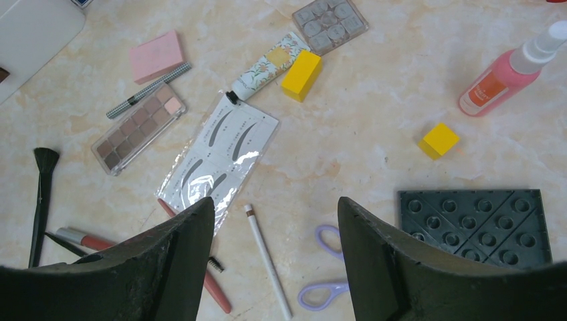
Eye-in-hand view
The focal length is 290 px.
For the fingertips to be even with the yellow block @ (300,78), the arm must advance 199 millimeters.
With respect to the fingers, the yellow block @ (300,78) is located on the right.
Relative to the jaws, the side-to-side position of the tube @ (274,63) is 7 millimeters left.
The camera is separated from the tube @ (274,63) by 348 millimeters.
